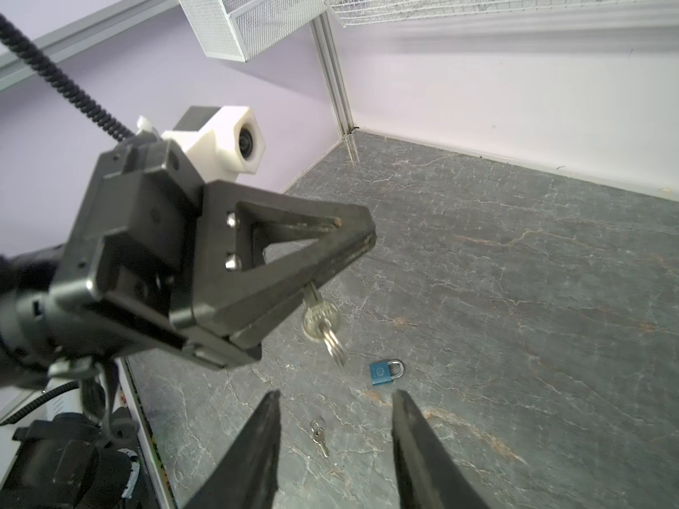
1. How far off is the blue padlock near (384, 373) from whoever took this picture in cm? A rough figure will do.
37 cm
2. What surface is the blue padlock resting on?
The padlock is lying on a dark grey, stone-patterned surface.
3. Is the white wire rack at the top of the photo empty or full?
The part of the rack in view looks empty.
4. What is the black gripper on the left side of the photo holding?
It is holding a small metal key.
